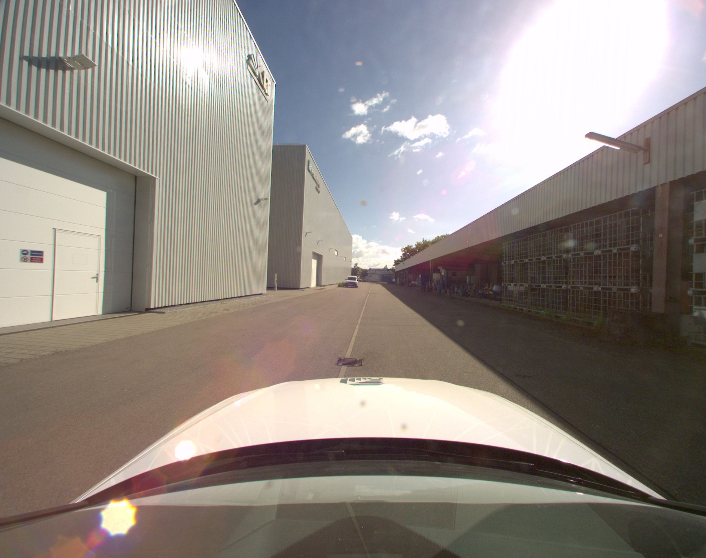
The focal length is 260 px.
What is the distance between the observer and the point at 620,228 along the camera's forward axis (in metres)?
8.37

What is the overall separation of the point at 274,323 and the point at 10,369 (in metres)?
5.20

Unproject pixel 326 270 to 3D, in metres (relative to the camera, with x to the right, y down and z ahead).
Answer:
(-4.85, -0.99, 40.28)

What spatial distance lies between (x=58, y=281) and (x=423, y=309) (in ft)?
41.9

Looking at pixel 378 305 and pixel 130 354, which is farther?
pixel 378 305

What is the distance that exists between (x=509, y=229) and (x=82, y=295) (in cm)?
1707

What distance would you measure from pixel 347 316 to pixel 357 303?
5045 millimetres

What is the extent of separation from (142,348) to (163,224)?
580 centimetres

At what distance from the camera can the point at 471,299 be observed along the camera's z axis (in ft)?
61.4

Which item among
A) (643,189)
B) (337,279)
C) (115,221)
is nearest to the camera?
(643,189)

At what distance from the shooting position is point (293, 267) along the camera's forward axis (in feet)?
87.0

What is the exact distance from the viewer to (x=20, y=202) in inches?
231

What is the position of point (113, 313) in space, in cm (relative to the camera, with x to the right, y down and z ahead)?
(-745, 108, 804)

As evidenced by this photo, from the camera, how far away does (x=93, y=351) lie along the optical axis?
15.1 feet

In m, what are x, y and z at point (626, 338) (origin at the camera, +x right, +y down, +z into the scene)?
(6.45, 1.44, 6.34)

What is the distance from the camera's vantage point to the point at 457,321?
9258 mm

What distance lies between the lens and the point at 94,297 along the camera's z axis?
24.5ft

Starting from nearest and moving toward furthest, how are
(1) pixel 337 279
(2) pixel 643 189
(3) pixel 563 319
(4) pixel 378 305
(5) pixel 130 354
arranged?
(5) pixel 130 354 < (2) pixel 643 189 < (3) pixel 563 319 < (4) pixel 378 305 < (1) pixel 337 279

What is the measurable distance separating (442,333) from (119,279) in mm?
9906

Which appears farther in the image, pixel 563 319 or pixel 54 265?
pixel 563 319

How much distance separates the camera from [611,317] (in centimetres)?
667

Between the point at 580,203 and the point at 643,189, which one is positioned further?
the point at 580,203

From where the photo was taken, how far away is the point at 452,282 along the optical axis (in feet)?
103
